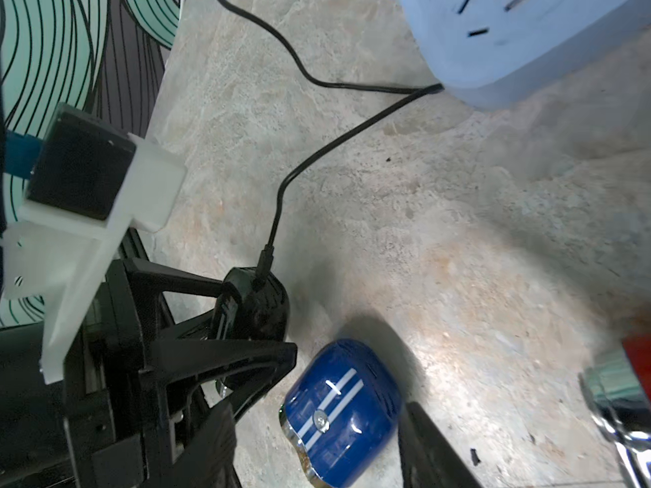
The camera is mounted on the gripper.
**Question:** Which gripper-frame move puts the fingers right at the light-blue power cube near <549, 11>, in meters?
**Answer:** Right by 0.08 m, up by 0.10 m and forward by 0.07 m

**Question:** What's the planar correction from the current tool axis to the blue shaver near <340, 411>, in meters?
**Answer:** Right by 0.01 m and down by 0.06 m

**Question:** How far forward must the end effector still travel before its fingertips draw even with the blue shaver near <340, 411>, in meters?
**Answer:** Around 0.05 m

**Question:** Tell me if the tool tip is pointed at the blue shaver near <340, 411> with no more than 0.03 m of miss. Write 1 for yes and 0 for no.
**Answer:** 0

